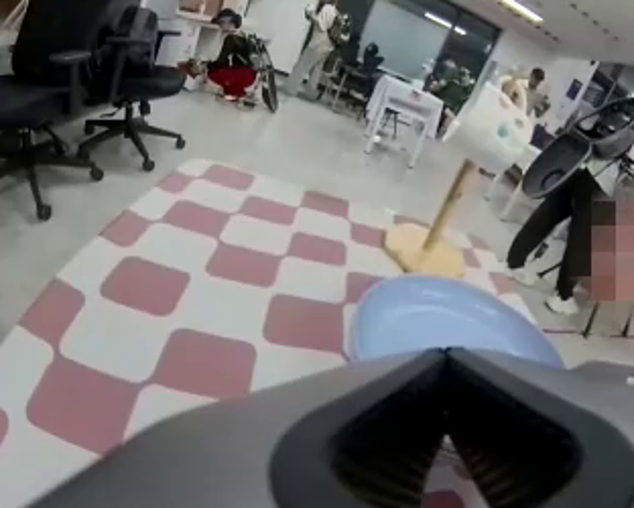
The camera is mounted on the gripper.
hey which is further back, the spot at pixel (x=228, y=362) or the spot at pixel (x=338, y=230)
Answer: The spot at pixel (x=338, y=230), I'd say.
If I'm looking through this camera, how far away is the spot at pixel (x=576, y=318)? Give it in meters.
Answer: Somewhere near 1.53 metres.
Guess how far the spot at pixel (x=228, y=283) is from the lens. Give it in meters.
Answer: Somewhere near 0.37 metres.
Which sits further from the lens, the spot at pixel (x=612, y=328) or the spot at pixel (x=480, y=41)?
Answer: The spot at pixel (x=480, y=41) is more distant.
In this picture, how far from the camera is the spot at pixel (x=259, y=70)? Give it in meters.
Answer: Close to 2.86 metres.
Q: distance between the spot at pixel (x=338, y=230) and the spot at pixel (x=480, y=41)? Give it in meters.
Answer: That's roughly 4.95 metres.
